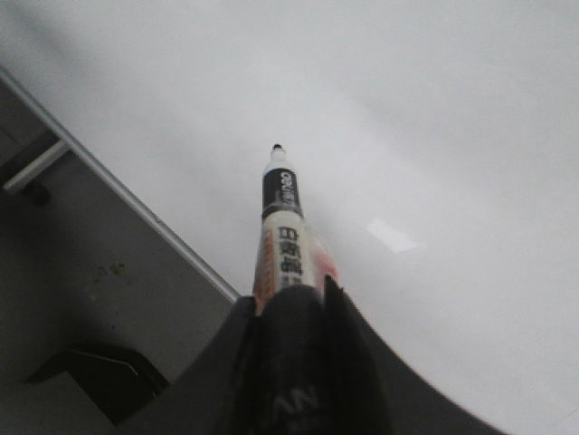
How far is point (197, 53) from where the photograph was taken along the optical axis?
1.155ft

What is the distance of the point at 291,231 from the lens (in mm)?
148

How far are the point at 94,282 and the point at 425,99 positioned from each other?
3.622ft

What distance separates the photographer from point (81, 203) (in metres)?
1.246

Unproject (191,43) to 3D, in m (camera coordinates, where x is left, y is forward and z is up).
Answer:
(0.075, 0.352, 0.129)

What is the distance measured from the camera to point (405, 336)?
13.58 inches

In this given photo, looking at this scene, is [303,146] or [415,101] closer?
[415,101]

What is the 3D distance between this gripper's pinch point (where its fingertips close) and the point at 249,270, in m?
0.310

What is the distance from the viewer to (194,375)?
75 mm

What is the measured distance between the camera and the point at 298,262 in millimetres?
135

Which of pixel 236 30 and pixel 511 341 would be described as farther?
pixel 236 30

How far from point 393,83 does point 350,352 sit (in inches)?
8.79

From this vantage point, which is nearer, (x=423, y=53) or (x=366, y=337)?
(x=366, y=337)

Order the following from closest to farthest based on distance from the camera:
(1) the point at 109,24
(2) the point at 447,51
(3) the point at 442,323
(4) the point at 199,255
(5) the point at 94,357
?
(2) the point at 447,51
(3) the point at 442,323
(1) the point at 109,24
(4) the point at 199,255
(5) the point at 94,357

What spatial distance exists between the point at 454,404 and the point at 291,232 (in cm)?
8.6

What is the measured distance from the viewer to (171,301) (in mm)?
1154

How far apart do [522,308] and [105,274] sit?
1.096m

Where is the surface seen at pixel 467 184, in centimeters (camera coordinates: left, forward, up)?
(-10.9, 27.0, 1.4)

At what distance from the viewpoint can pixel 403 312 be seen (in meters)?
0.337

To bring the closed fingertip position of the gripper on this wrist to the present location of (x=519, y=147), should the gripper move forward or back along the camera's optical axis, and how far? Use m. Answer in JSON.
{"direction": "forward", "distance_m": 0.128}

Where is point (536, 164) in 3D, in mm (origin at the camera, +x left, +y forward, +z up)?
(-135, 243, 23)

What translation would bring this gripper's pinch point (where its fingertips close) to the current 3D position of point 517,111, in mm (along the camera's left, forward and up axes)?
(-119, 122, 83)

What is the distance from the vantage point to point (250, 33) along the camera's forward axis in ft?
1.045

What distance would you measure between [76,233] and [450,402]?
129.2 cm

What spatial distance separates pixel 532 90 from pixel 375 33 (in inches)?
3.66

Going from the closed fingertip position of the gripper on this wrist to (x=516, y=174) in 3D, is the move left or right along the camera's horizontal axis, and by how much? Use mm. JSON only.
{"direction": "right", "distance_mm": 125}

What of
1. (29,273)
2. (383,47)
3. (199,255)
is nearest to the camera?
(383,47)
